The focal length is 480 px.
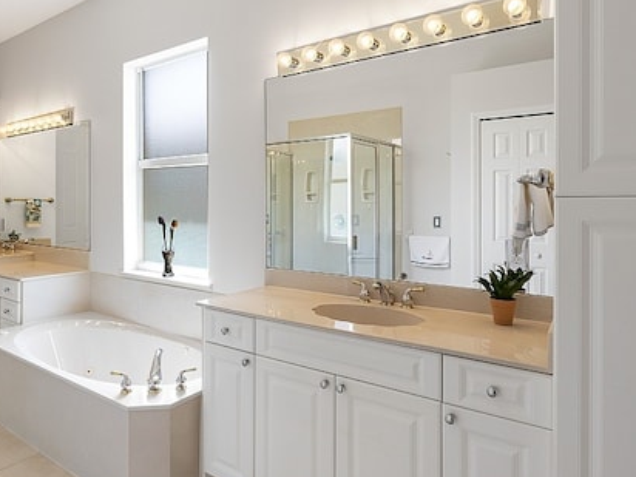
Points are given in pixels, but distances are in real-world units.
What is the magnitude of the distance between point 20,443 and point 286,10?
2799 millimetres

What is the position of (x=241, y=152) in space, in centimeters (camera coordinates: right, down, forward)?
(-44, -50, 271)

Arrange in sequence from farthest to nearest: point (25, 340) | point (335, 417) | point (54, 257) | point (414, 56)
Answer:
point (54, 257) > point (25, 340) > point (414, 56) > point (335, 417)

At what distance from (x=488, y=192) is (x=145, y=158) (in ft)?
7.99

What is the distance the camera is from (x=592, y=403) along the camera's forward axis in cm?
128

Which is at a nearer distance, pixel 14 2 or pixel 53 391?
pixel 53 391

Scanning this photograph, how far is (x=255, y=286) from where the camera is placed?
8.92 ft

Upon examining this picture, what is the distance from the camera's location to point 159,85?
10.9 ft

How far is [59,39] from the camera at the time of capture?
3721mm

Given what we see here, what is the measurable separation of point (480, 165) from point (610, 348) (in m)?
0.95

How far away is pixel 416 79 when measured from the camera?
84.8 inches

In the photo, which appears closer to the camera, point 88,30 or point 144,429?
point 144,429

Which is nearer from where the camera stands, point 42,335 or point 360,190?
point 360,190

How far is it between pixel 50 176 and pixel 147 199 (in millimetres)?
1156

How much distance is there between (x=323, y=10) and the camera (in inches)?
94.0

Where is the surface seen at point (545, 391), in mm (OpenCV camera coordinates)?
(621, 418, 1455)

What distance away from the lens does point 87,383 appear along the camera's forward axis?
7.53ft

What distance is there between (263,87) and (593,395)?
80.2 inches

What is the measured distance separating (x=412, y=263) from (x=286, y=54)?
1255 mm

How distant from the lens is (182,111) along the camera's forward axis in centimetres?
319

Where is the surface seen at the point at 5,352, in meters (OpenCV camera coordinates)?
(-1.84, 0.67, 2.69)

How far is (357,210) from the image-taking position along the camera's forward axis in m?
2.36

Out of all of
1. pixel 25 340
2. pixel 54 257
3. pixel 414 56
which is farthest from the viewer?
pixel 54 257
